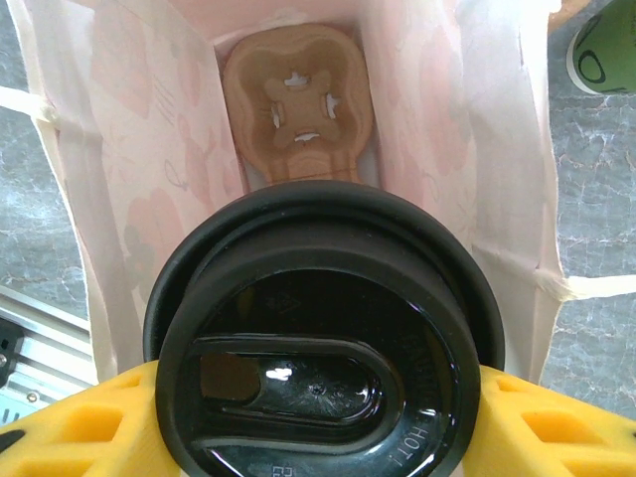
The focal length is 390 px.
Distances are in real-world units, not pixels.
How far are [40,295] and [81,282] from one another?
0.04 metres

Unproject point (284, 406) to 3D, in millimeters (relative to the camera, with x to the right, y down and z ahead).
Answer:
(-8, 38, 85)

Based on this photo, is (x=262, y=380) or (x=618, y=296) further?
(x=618, y=296)

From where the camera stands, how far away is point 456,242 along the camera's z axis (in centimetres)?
8.7

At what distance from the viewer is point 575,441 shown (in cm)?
6.6

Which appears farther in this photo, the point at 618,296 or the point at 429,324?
the point at 618,296

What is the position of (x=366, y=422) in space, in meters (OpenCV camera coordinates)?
(0.010, 0.041, 0.083)

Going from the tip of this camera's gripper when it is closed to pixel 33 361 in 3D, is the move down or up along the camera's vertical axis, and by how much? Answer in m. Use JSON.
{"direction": "down", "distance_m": 0.090}

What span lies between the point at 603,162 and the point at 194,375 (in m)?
0.38

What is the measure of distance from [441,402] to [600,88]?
0.33 meters

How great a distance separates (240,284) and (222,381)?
0.078 feet

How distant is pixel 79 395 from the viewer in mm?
73

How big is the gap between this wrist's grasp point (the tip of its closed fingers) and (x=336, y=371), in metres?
0.01

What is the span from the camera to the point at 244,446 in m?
0.08

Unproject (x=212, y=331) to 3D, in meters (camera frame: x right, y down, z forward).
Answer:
(-0.023, 0.020, 0.080)

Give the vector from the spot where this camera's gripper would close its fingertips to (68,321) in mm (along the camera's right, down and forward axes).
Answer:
(-247, 48, 280)

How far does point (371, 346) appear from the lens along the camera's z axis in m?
0.08

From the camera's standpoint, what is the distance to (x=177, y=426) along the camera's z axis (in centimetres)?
7.5

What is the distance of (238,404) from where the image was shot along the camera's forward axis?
0.279 ft

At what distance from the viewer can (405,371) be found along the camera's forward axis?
8.0cm

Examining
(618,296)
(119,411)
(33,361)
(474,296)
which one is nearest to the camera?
(119,411)

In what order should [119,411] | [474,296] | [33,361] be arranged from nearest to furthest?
[119,411], [474,296], [33,361]

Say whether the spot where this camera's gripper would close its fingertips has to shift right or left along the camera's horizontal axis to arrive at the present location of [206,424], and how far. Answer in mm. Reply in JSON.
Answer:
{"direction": "left", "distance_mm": 25}

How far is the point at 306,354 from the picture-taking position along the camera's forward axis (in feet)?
0.27

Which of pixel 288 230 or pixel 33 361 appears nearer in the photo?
pixel 288 230

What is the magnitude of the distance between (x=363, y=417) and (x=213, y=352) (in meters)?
0.04
